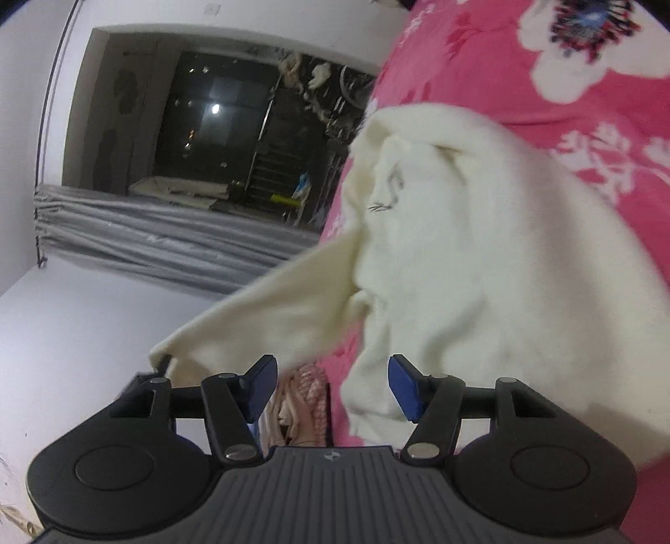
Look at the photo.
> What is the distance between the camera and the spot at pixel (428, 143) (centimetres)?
approximately 31.9cm
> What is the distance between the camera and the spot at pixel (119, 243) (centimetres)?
approximately 170.5cm
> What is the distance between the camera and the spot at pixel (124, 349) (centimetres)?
approximately 155.5cm
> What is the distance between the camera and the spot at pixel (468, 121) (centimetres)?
approximately 23.9cm
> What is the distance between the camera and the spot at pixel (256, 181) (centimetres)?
approximately 330.9cm
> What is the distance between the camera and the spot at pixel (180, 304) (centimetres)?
approximately 200.0cm
